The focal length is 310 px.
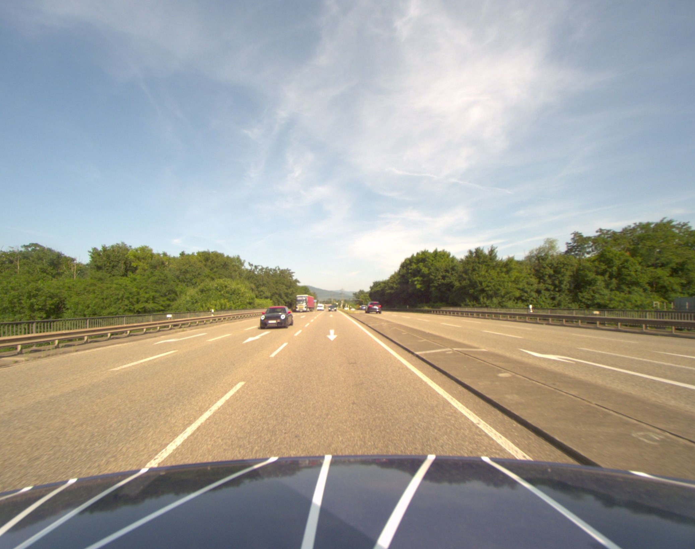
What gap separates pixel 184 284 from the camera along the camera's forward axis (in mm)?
64776

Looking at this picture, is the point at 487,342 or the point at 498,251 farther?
the point at 498,251

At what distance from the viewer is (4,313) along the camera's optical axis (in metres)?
44.6

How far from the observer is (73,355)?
33.1 feet

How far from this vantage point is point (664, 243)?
4335 centimetres

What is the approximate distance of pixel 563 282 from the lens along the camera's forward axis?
43.7 m

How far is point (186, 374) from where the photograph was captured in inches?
278

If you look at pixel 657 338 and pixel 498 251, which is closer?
pixel 657 338

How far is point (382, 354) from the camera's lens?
9223 millimetres

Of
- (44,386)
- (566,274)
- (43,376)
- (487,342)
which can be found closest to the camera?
(44,386)

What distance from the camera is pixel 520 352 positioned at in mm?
9510

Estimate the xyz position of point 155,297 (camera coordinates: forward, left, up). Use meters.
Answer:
(48.94, 32.39, -3.92)

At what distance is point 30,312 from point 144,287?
15.3 meters

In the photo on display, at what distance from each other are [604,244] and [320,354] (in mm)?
53590

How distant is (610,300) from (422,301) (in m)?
30.6

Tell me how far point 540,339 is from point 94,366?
16.2m

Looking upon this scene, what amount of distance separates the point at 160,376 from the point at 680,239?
63.2 m

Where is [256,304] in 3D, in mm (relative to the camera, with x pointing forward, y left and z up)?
(50495, 15535, -5166)

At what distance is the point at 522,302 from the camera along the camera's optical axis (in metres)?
44.5

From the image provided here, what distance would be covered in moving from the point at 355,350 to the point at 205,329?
14.7 metres

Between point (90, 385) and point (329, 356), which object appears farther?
point (329, 356)

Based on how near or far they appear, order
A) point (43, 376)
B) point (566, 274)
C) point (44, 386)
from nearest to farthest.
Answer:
1. point (44, 386)
2. point (43, 376)
3. point (566, 274)

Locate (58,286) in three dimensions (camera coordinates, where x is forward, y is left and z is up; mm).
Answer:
(49209, 49729, -2058)
